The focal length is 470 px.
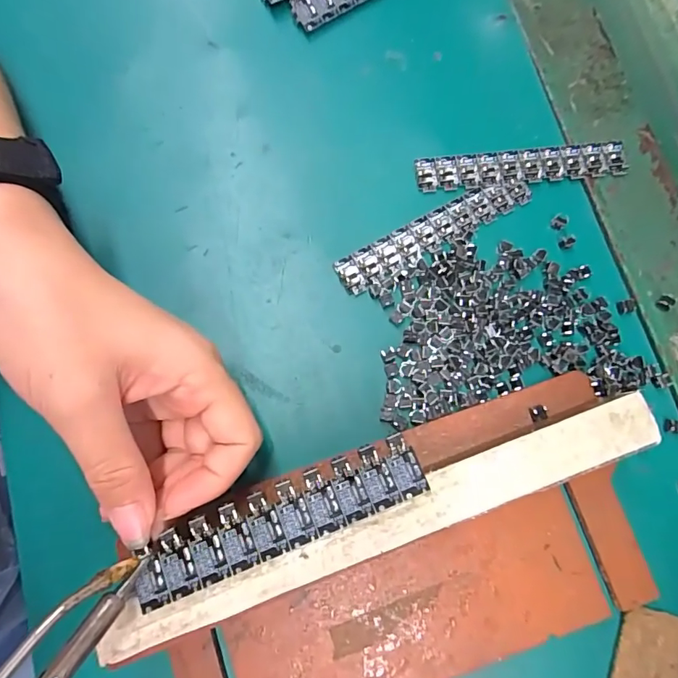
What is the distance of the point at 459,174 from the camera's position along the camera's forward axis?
245 mm

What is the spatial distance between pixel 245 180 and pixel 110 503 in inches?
6.41

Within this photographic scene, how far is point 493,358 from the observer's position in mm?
223

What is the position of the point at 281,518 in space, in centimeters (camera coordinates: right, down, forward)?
(-2.1, 6.5, 17.2)

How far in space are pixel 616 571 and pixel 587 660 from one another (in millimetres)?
38

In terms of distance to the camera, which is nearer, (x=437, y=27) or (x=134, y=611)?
(x=134, y=611)

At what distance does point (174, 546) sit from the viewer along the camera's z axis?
0.17 meters

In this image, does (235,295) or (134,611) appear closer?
(134,611)

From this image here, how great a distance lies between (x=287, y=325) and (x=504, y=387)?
0.11m

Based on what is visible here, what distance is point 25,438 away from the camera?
21.3 centimetres

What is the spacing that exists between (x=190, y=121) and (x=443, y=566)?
0.814 ft

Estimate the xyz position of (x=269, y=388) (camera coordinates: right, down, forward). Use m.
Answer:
(-0.032, 0.023, 0.223)

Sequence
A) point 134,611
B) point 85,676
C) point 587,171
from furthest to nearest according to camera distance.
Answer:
point 587,171, point 85,676, point 134,611

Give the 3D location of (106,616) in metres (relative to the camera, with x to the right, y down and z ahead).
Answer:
(-0.076, 0.091, 0.156)

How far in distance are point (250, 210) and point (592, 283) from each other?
6.84 inches

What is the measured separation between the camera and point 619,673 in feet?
0.65

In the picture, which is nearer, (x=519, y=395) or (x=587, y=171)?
(x=519, y=395)

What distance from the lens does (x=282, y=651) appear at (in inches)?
7.62

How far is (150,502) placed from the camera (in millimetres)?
170

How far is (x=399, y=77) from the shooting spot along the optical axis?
260 millimetres

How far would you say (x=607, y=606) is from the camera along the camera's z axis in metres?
0.20

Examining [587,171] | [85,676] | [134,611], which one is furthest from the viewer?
[587,171]

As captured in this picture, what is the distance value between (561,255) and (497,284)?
0.04 metres
